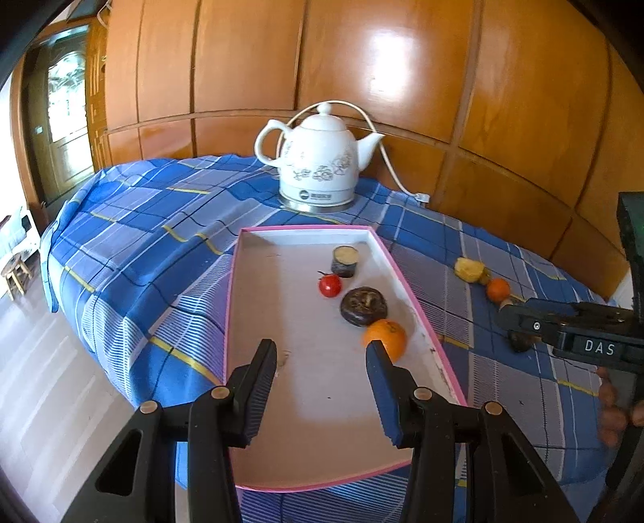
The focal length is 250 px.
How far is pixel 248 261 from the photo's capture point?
0.31 metres

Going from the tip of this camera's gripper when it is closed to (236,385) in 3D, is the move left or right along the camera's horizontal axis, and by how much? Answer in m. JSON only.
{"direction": "left", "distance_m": 0.030}

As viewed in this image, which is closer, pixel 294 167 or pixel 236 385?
pixel 236 385

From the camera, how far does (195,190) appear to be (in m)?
0.48

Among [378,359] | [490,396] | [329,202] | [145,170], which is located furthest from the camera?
[145,170]

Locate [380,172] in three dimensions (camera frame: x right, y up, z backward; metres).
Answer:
(0.146, 0.258, -0.542)

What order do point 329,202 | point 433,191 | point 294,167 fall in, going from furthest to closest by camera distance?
1. point 433,191
2. point 329,202
3. point 294,167

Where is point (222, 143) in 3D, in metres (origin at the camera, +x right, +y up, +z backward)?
(-0.302, 0.423, -0.636)

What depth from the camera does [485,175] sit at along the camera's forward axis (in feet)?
1.43

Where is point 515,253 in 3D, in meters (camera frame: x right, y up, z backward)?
(0.446, 0.061, -0.432)

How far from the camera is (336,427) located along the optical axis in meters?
0.17

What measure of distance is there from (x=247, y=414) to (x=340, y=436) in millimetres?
134

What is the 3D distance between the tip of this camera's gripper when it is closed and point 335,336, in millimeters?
113

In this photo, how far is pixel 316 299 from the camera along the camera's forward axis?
0.27 m

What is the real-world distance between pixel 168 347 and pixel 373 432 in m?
0.21

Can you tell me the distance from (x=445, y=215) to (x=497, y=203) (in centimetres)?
14.6

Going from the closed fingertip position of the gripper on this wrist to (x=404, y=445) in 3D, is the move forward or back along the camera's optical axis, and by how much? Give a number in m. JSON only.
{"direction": "back", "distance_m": 0.069}

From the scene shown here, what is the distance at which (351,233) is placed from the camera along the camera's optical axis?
0.35m

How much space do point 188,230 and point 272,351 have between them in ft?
1.07

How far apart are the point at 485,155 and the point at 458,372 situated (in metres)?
0.48

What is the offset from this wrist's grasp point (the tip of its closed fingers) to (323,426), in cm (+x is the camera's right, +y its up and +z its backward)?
(0.2, -8.2, -4.3)

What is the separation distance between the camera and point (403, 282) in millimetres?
269

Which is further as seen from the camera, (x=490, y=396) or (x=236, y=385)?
(x=490, y=396)

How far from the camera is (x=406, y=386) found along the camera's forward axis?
0.265ft

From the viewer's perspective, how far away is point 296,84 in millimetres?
463

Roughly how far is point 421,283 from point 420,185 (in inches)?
12.70

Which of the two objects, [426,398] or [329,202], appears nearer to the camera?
[426,398]
